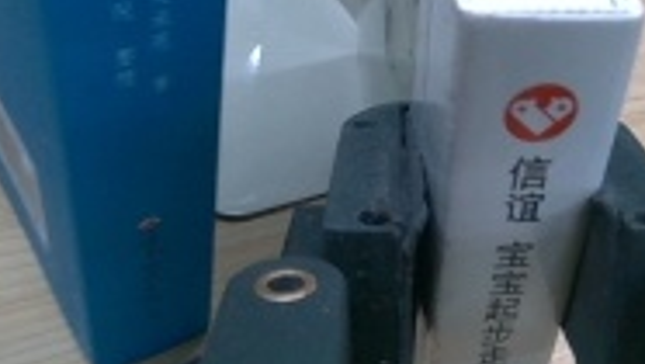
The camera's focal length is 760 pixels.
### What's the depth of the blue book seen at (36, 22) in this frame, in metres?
0.111 metres

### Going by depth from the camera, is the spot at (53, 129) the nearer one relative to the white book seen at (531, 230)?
nope

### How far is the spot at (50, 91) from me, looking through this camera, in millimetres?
119 millimetres

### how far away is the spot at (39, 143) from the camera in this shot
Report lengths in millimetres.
140 millimetres

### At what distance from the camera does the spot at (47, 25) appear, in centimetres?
11.0 centimetres

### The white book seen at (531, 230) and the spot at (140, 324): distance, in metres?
0.114 metres

